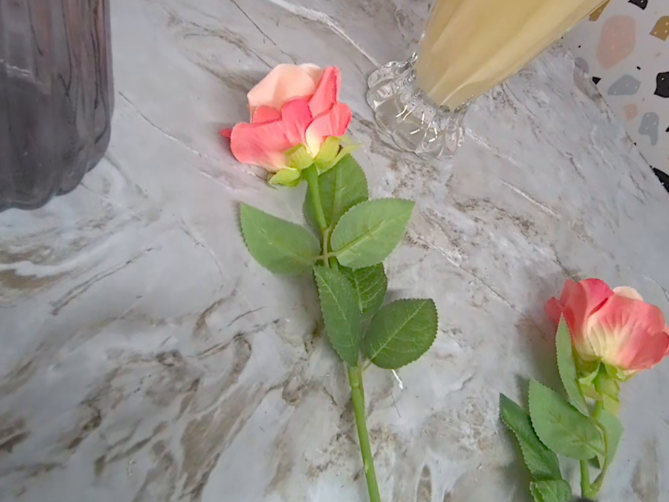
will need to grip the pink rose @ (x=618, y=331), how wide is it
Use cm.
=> 5.3 cm
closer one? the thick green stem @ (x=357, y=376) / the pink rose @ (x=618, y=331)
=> The thick green stem
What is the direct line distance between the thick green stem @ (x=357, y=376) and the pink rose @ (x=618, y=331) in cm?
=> 19.0 cm
